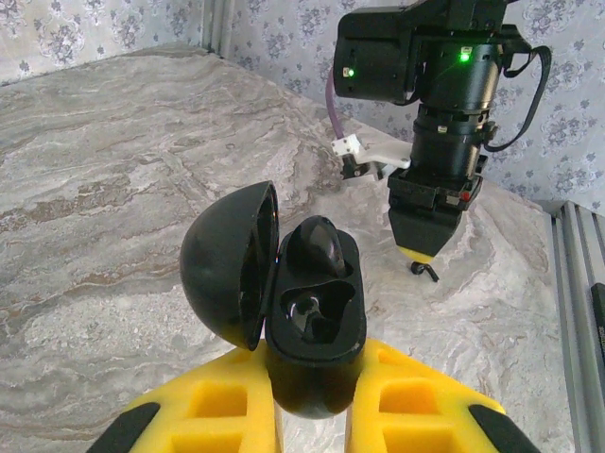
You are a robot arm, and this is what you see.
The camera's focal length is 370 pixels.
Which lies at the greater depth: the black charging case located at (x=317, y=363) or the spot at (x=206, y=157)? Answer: That would be the spot at (x=206, y=157).
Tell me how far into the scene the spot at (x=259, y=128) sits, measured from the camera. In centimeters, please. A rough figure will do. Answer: It's 53 centimeters away.
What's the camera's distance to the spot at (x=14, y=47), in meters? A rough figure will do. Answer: Roughly 0.45 meters.
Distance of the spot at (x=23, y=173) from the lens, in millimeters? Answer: Its depth is about 358 millimeters.
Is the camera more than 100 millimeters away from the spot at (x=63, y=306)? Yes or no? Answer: yes
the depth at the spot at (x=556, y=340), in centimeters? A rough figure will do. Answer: That's 38 centimeters.
